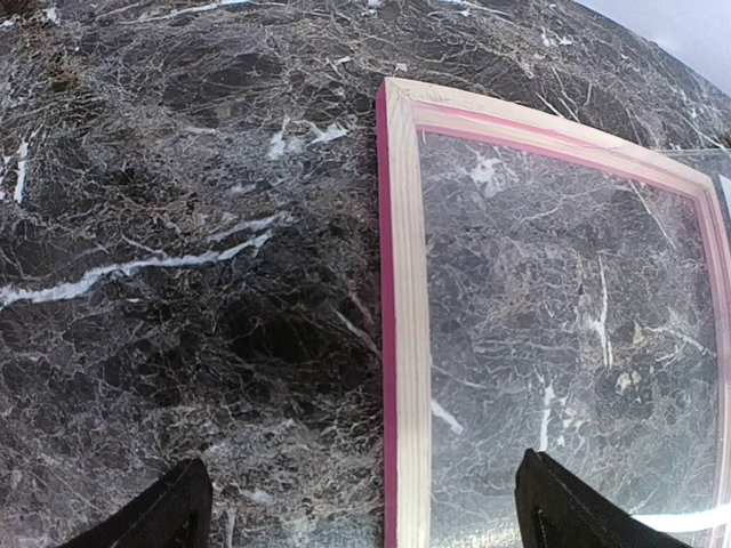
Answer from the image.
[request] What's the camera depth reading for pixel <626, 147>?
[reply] 226 millimeters, roughly.
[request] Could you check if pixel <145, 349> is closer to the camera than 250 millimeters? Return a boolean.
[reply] true
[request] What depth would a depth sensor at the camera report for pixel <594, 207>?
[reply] It's roughly 228 millimeters from the lens.
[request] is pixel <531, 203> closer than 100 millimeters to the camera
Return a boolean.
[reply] false
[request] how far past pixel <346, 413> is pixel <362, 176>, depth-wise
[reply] Pixel <362, 176> is farther by 27 millimeters.
